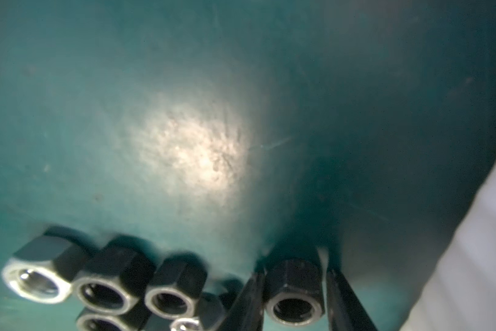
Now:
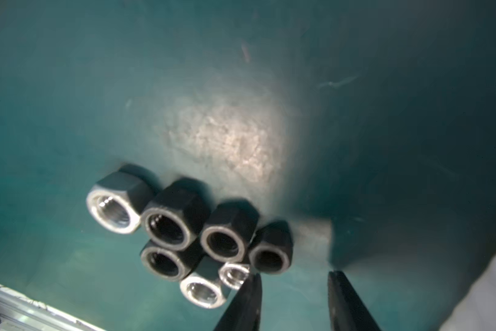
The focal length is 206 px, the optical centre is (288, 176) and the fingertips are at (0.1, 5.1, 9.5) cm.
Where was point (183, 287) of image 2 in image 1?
out of view
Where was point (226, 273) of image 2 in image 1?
[179, 326]
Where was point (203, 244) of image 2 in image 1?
[148, 305]
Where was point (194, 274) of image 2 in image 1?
out of view
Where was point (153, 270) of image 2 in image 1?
out of view
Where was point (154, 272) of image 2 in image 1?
out of view
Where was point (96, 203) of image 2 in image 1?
[15, 276]
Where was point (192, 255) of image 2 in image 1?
[136, 315]
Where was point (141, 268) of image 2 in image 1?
out of view
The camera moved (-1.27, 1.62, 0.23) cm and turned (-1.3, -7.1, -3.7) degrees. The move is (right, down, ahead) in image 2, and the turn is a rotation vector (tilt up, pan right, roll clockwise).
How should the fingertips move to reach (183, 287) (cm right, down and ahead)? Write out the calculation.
Same point in image 1: out of view, so can't triangulate
Estimated depth: about 10.5 cm
Right of the camera: about -5.4 cm
Down from the camera: about 5.3 cm
From the fingertips = (right, down, depth) - fingertips = (-5.4, 5.3, 10.5) - (0.1, 5.1, 9.5) = (-5.5, 0.2, 1.0) cm
Between the fingers? no
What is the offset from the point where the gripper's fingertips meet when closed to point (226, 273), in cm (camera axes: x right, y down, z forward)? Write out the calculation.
Same point in image 1: (179, 326)
Lens distortion: small
With the camera's turn undone = (179, 326) rotated by (1.3, 7.1, 3.7) degrees = (203, 305)
Disparity in y = 305 - 273 = 32 px
Pixels from centre = 305 - 176 = 129 px
Depth = (focal length * move down - pixels from centre * move ahead) / disparity = (206 * 1.62 - 129 * 0.23) / 32 = (333.72 - 29.67) / 32 = 304.05 / 32 = 9.5 cm
Right of the camera: about -2.9 cm
Down from the camera: about 4.2 cm
From the fingertips = (right, down, depth) - fingertips = (-2.9, 4.2, 9.5) - (0.1, 5.1, 9.5) = (-3.0, -0.9, 0.0) cm
Between the fingers? maybe
